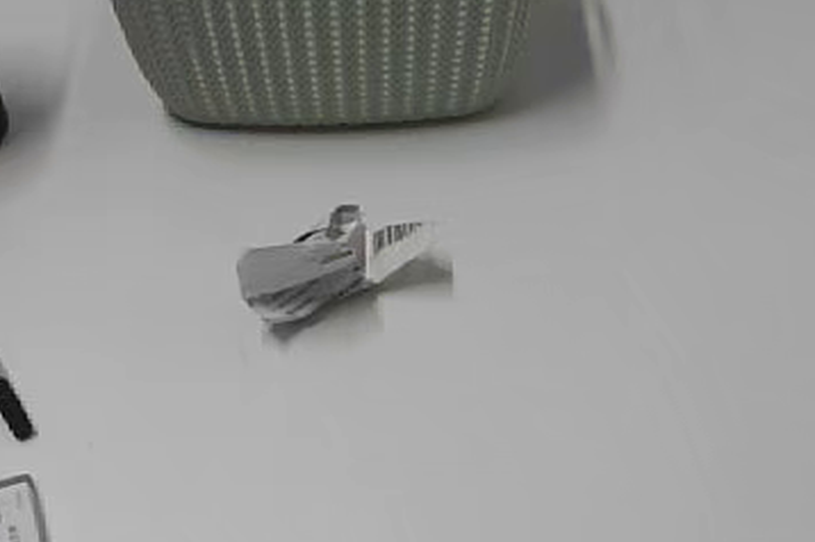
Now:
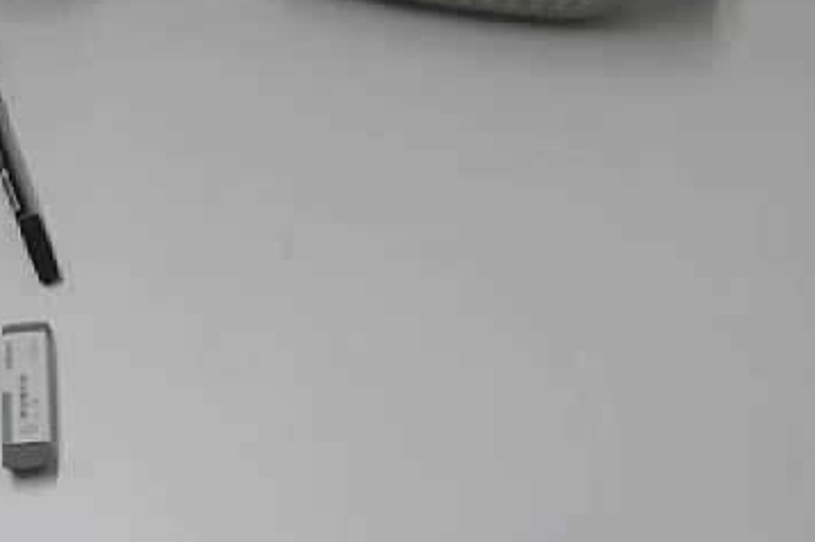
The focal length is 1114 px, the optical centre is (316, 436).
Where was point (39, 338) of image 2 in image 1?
[23, 489]
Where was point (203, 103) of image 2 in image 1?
[142, 250]
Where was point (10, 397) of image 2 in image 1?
out of view
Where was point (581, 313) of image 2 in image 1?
[526, 371]
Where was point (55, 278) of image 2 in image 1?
[29, 433]
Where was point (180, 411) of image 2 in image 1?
[166, 531]
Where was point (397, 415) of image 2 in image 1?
[371, 497]
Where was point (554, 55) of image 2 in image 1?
[456, 148]
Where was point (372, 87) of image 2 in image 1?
[295, 207]
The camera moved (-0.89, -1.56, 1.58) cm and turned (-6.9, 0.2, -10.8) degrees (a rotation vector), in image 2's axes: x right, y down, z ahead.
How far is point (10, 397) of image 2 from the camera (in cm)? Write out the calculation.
Same point in image 1: out of view, so can't triangulate
Depth by eye ≈ 36.1 cm
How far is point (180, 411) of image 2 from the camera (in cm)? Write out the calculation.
Same point in image 1: (166, 531)
Lens distortion: small
With the camera's turn undone = (166, 531) rotated by (6.9, -0.2, 10.8) degrees = (160, 367)
Disparity in y = 367 - 411 = -44 px
Pixels from centre = 367 - 436 = -69 px
Depth = (focal length × move down - pixels from centre × move ahead) / disparity = (1114 × (-1.56) - (-69) × 1.58) / (-44) = (-1737.84 - (-109.02)) / (-44) = -1628.82 / (-44) = 37.0 cm
